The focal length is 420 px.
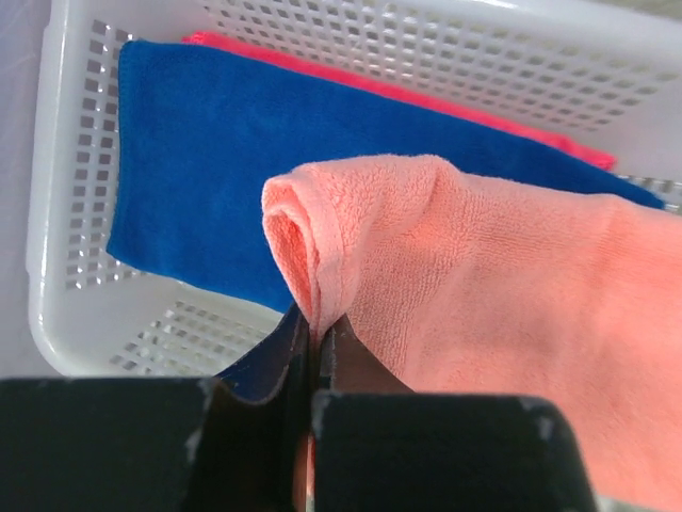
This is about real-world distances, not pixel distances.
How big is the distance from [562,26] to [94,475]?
0.691ft

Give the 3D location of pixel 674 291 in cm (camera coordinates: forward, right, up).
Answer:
(17.3, 14.1, -1.4)

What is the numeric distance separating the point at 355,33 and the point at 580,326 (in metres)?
0.181

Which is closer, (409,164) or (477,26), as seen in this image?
(409,164)

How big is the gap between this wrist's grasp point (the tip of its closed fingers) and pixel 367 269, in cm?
2.3

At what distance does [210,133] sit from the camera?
247 millimetres

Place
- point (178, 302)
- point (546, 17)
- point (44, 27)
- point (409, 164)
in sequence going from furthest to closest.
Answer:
1. point (178, 302)
2. point (44, 27)
3. point (546, 17)
4. point (409, 164)

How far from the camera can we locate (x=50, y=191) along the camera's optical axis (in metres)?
0.237

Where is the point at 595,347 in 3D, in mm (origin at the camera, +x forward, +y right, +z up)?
(179, 111, -38)

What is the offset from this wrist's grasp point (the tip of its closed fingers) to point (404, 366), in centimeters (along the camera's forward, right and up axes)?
(1.5, 3.1, -2.5)

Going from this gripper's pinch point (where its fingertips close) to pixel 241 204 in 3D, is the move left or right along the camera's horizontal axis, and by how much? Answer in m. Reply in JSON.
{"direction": "left", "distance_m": 0.053}

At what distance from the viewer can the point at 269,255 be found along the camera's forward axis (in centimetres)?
25.5

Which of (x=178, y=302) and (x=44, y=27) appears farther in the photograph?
(x=178, y=302)

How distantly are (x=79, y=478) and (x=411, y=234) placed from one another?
14.1 centimetres

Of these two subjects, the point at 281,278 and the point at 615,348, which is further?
the point at 281,278

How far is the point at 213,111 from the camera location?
0.243m

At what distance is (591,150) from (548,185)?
4.0 centimetres

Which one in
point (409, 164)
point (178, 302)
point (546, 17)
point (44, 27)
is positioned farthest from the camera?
point (178, 302)

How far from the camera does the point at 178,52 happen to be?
9.25 inches

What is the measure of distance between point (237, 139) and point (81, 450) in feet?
0.771

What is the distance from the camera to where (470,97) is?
0.237m

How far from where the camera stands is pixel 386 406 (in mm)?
33

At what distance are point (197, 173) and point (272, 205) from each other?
0.497 ft

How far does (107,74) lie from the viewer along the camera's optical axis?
237 millimetres

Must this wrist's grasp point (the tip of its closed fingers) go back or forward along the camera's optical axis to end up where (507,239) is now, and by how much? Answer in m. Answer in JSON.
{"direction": "forward", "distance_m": 0.019}

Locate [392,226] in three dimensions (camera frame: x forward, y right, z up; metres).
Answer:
(0.153, 0.019, 0.012)

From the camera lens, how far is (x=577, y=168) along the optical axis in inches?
8.54
